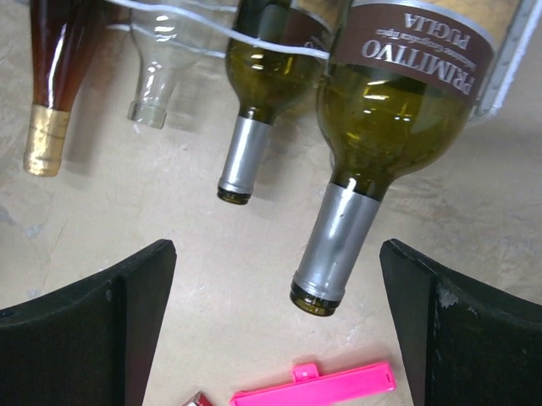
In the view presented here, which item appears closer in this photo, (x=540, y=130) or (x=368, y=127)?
(x=368, y=127)

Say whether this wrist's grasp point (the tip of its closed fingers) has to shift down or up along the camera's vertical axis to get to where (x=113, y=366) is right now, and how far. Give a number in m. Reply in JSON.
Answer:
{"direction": "down", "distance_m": 0.026}

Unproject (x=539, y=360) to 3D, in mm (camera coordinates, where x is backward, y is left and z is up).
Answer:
(-57, -44, -26)

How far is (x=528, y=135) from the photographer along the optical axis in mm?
305

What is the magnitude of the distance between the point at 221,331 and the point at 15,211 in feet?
0.82

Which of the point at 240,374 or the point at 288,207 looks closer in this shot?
the point at 288,207

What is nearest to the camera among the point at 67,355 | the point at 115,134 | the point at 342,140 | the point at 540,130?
the point at 67,355

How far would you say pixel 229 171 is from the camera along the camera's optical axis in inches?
11.53

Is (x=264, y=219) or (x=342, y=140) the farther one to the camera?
(x=264, y=219)

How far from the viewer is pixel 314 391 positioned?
338mm

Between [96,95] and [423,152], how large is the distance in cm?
31.9

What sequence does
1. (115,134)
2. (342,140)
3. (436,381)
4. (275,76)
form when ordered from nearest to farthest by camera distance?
(436,381) < (342,140) < (275,76) < (115,134)

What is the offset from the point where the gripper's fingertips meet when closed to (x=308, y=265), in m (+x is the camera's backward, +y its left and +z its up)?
(-0.042, -0.017, -0.015)

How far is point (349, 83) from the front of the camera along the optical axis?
0.16m

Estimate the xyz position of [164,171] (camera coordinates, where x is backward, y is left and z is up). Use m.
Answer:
(-0.359, 0.103, 0.031)

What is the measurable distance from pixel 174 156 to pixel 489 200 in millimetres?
290

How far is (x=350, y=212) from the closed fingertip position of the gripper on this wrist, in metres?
0.05

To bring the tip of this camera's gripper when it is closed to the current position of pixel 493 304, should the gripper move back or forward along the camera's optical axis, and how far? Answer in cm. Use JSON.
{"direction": "back", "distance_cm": 6.9}

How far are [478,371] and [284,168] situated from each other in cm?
27.5

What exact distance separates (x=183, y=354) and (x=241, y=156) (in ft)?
0.72

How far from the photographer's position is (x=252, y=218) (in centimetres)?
35.0

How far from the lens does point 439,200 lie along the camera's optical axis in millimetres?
321

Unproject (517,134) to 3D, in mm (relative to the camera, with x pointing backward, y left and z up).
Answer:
(-306, -210, 59)

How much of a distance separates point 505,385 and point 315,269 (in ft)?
0.41

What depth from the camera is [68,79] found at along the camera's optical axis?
0.32 m

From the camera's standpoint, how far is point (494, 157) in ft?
1.02

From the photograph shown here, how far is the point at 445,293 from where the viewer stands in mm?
90
